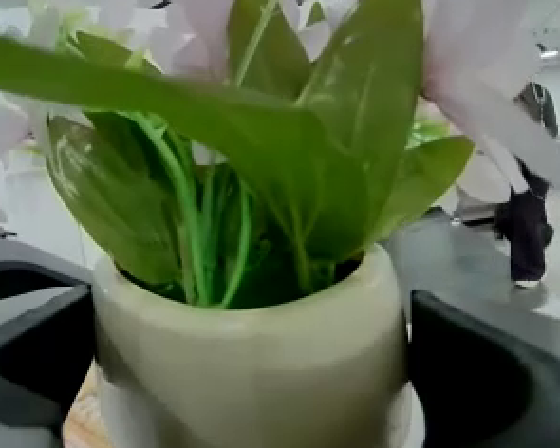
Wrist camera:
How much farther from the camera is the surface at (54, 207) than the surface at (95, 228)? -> ~200.8 cm
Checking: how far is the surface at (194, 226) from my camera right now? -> ~9.9 cm
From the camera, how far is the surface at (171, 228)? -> ~10.2 cm
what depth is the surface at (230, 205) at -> ~10.0 cm
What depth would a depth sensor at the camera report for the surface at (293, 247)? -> ~10.7 cm
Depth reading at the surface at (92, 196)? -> ~9.4 cm
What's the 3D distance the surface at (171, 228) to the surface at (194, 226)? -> ~1.0 cm
